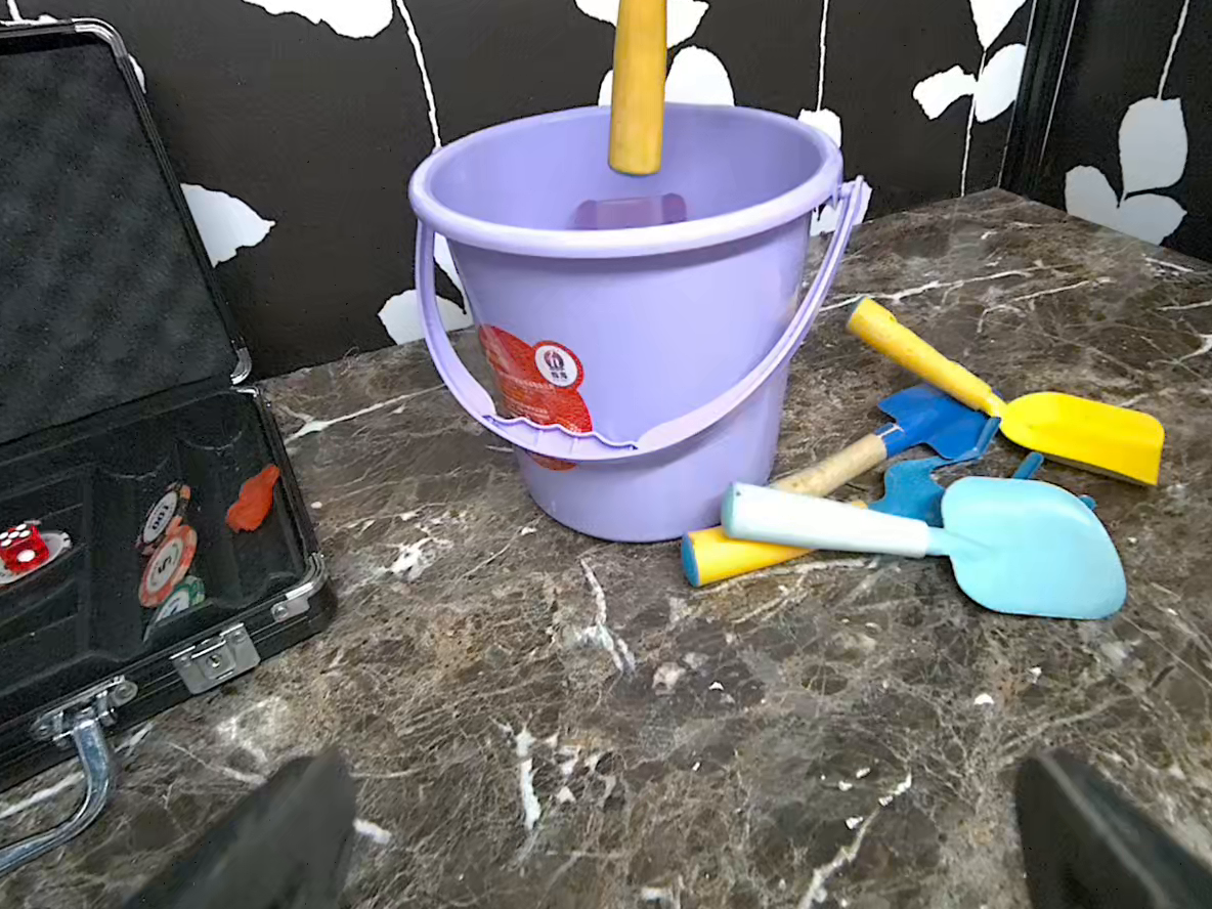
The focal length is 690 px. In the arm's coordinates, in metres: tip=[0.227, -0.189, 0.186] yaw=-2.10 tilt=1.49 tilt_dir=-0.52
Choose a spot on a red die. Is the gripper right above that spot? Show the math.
Red die: at (16, 546)
Going straight down, the gripper lands: below the image
Offset right in the image ≈ -0.345 m
Offset up in the image ≈ 0.207 m
Image right, in the arm's axes = (cos(yaw), sin(yaw)) = (cos(-2.10), sin(-2.10)) = (-0.505, -0.863)
Image up, in the arm's axes = (-sin(yaw), cos(yaw)) = (0.863, -0.505)
Move = offset right × image right + offset up × image up = -0.345 × (-0.505, -0.863) + 0.207 × (0.863, -0.505) = (0.353, 0.193) m
New position = tip + move = (0.227, -0.189) + (0.353, 0.193) = (0.580, 0.004) m
Length of the move = √(0.353² + 0.193²) = 0.402 m
Lined up (within 0.02 m)? 0.402 ≥ 0.02, so no
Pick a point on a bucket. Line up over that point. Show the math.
Bucket: at (645, 328)
Going straight down, the gripper lands: below the image
Offset right in the image ≈ -0.016 m
Offset up in the image ≈ 0.206 m
Image right, in the arm's axes = (cos(yaw), sin(yaw)) = (cos(-2.10), sin(-2.10)) = (-0.505, -0.863)
Image up, in the arm's axes = (-sin(yaw), cos(yaw)) = (0.863, -0.505)
Move = offset right × image right + offset up × image up = -0.016 × (-0.505, -0.863) + 0.206 × (0.863, -0.505) = (0.186, -0.090) m
New position = tip + move = (0.227, -0.189) + (0.186, -0.090) = (0.413, -0.279) m
Length of the move = √(0.186² + (-0.090)²) = 0.207 m
Lined up already (within 0.02 m)? 0.207 ≥ 0.02, so no
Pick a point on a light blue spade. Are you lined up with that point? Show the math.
Light blue spade: at (1020, 536)
Going straight down, the gripper lands: below the image
Offset right in the image ≈ 0.171 m
Offset up in the image ≈ 0.212 m
Image right, in the arm's axes = (cos(yaw), sin(yaw)) = (cos(-2.10), sin(-2.10)) = (-0.505, -0.863)
Image up, in the arm's axes = (-sin(yaw), cos(yaw)) = (0.863, -0.505)
Move = offset right × image right + offset up × image up = 0.171 × (-0.505, -0.863) + 0.212 × (0.863, -0.505) = (0.097, -0.255) m
New position = tip + move = (0.227, -0.189) + (0.097, -0.255) = (0.324, -0.444) m
Length of the move = √(0.097² + (-0.255)²) = 0.273 m
Lined up (within 0.02 m)? 0.273 ≥ 0.02, so no
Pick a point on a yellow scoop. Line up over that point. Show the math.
Yellow scoop: at (1109, 439)
Going straight down, the gripper lands: below the image
Offset right in the image ≈ 0.252 m
Offset up in the image ≈ 0.283 m
Image right, in the arm's axes = (cos(yaw), sin(yaw)) = (cos(-2.10), sin(-2.10)) = (-0.505, -0.863)
Image up, in the arm's axes = (-sin(yaw), cos(yaw)) = (0.863, -0.505)
Move = offset right × image right + offset up × image up = 0.252 × (-0.505, -0.863) + 0.283 × (0.863, -0.505) = (0.117, -0.360) m
New position = tip + move = (0.227, -0.189) + (0.117, -0.360) = (0.344, -0.549) m
Length of the move = √(0.117² + (-0.360)²) = 0.379 m
Lined up already (within 0.02 m)? 0.379 ≥ 0.02, so no
